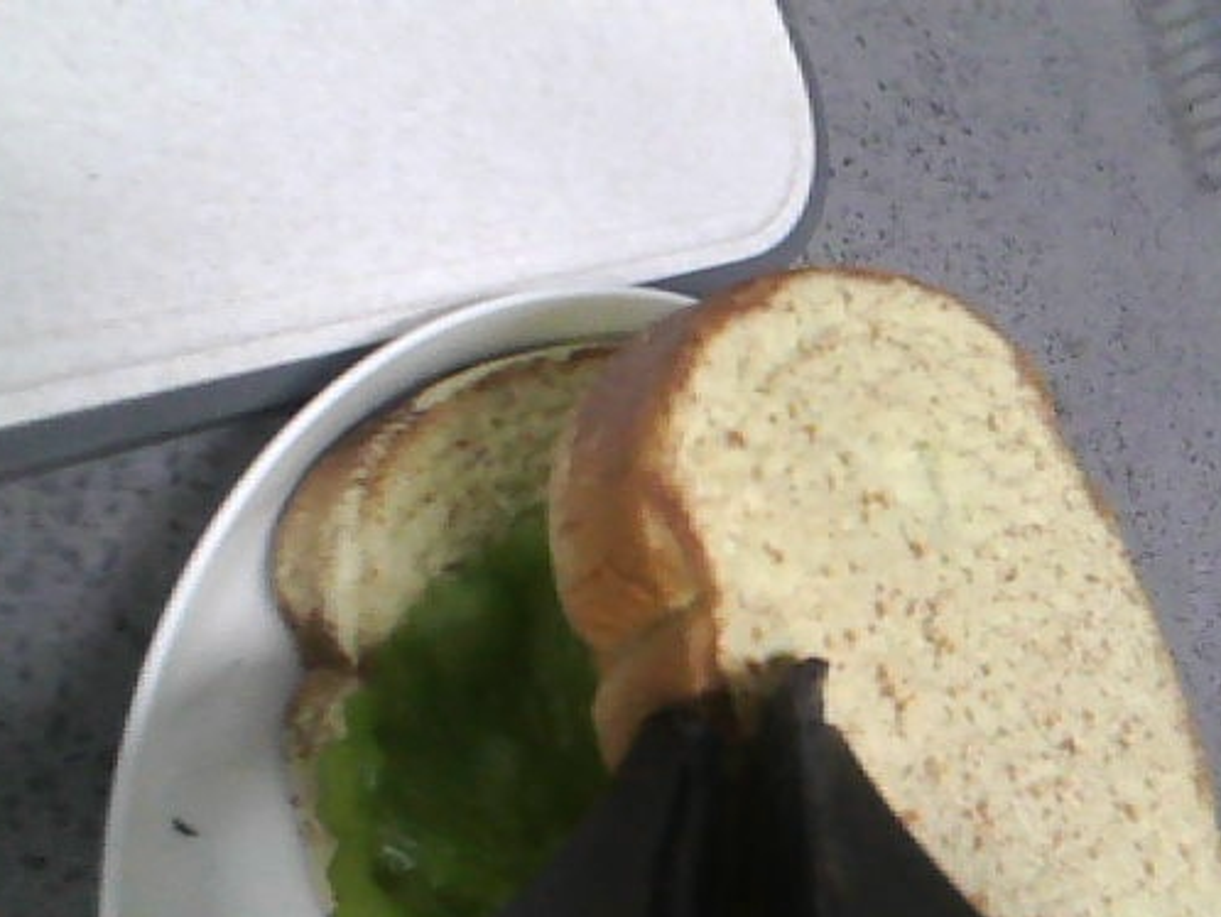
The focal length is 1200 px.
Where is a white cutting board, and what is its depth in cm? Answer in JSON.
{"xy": [236, 185], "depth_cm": 17.3}
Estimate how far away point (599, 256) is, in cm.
21.8
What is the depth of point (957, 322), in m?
0.179
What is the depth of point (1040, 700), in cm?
17.5
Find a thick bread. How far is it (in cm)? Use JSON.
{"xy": [410, 491], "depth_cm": 16.4}
